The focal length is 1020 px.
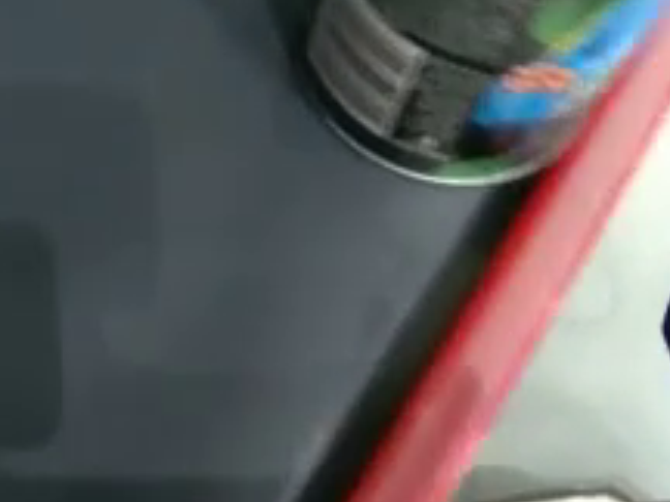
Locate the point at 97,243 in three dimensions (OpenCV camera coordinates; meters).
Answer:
(-0.050, -0.001, 0.208)

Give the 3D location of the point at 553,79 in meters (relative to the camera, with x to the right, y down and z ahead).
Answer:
(0.038, -0.030, 0.189)

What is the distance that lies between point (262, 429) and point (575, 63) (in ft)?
0.288

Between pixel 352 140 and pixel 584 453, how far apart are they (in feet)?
3.530

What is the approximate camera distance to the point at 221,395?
19.9 cm

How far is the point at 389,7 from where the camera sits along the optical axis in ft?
0.599

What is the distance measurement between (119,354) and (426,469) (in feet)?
0.224

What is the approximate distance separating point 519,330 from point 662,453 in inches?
43.05

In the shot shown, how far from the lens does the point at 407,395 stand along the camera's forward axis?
8.24 inches

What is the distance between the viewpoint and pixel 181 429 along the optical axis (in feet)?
0.642

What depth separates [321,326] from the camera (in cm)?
20.8

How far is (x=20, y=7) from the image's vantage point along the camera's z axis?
8.89 inches

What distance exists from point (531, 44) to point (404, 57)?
2.4 centimetres

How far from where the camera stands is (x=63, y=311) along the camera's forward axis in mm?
201

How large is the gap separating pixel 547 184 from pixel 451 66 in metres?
0.055

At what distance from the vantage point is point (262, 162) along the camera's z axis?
0.722 ft

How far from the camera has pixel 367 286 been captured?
21.3 cm

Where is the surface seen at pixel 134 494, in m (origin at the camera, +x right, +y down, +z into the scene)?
(-0.039, 0.047, 0.190)
